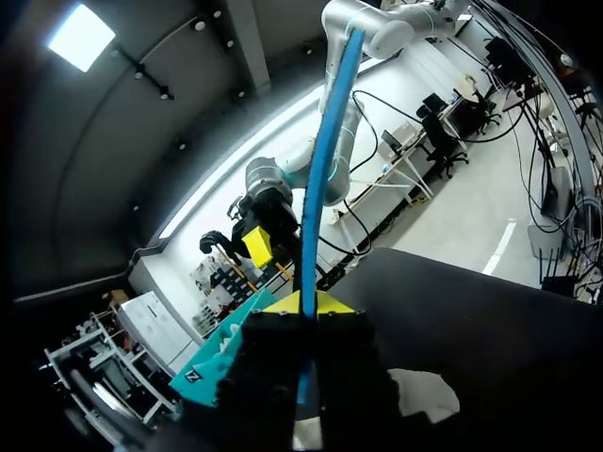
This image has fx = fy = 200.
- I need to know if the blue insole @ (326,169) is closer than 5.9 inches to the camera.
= yes
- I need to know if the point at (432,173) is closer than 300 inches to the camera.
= yes
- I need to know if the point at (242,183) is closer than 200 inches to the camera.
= yes
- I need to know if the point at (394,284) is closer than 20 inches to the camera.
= yes
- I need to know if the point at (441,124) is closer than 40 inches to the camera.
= no
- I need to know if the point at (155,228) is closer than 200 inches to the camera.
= yes
